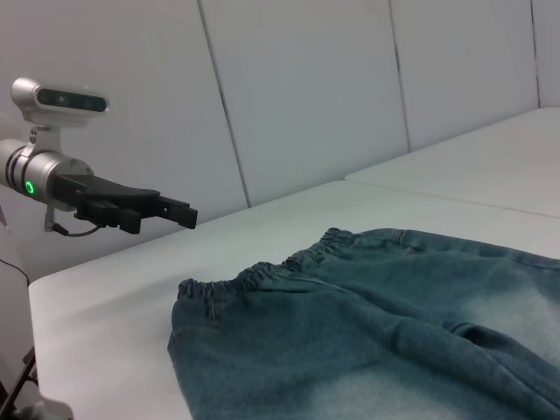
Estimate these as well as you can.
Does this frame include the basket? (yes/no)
no
Check whether the distance from the camera to the waist at (263, 276) exceeds 10 inches. (yes/no)
yes
